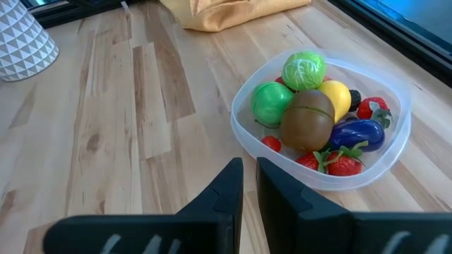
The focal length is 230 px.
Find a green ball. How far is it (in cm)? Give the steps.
Location: (305, 65)
Endpoints: (282, 71), (325, 71)
Size in the image = 325 − 282 = 43 px
Actual size ≈ 4.8 cm
Depth = focal length × actual size / size in the image = 230 × 4.8 / 43 = 25.7 cm
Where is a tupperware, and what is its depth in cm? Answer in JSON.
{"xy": [364, 77], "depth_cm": 28.9}
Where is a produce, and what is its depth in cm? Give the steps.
Location: (308, 118)
Endpoints: (298, 149), (318, 90)
Size in the image = √((318 − 298)² + (149 − 90)²) = 62 px
Actual size ≈ 6.1 cm
Depth = focal length × actual size / size in the image = 230 × 6.1 / 62 = 22.6 cm
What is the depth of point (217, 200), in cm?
6.6
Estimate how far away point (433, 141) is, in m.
0.255
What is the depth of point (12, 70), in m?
0.438
